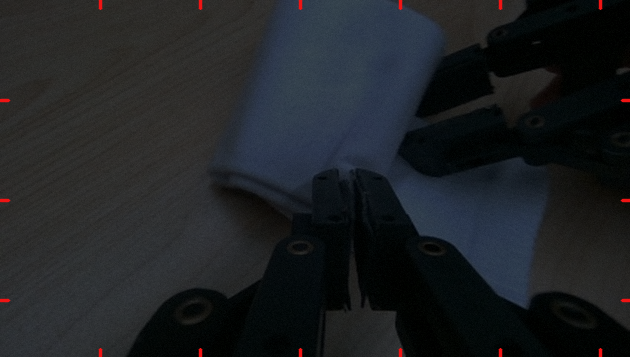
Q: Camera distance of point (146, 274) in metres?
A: The z-distance from the camera to point (146, 274) is 0.106 meters.
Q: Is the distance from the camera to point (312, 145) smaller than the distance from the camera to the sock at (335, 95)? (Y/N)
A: Y
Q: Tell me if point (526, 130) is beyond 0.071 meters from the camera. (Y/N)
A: Y
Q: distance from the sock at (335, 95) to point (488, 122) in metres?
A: The sock at (335, 95) and point (488, 122) are 0.055 meters apart.
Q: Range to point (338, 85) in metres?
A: The picture puts point (338, 85) at a depth of 0.117 meters.
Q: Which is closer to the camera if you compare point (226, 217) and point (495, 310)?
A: Between point (226, 217) and point (495, 310), the one more in the foreground is point (495, 310).
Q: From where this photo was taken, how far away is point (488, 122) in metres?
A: Point (488, 122) lies at roughly 0.113 meters from the camera.
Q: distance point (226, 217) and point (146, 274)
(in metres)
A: A string stretched from point (226, 217) to point (146, 274) would measure 0.032 meters.
